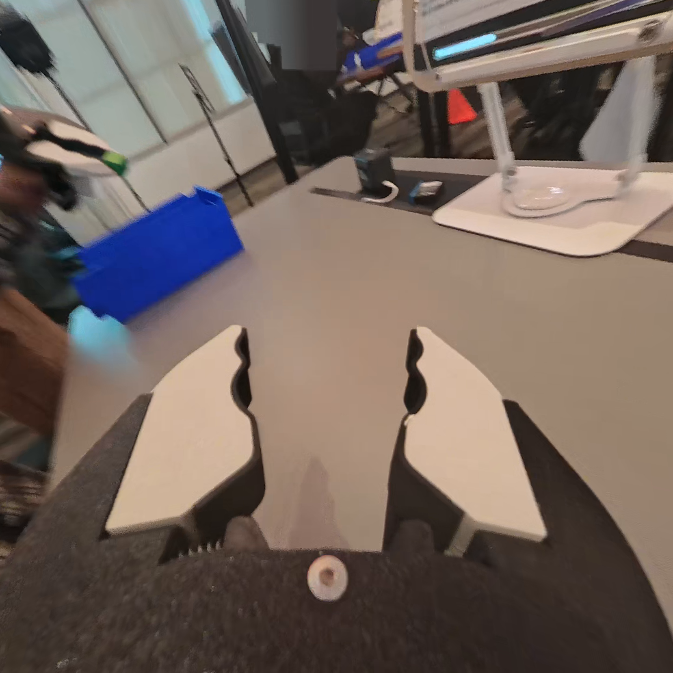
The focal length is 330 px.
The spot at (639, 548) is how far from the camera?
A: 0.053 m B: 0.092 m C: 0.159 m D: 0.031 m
C: 0.159 m
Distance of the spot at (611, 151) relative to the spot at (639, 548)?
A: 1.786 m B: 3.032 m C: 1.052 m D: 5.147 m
A: 1.786 m
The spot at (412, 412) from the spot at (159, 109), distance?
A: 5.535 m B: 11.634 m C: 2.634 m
A: 5.535 m
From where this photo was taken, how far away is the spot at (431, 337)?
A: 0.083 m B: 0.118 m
B: 0.118 m
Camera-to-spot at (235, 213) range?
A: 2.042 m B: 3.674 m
B: 3.674 m
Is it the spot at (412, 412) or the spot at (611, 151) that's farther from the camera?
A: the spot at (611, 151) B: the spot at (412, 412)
A: the spot at (611, 151)
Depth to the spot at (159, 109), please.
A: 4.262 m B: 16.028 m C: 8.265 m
A: 4.262 m
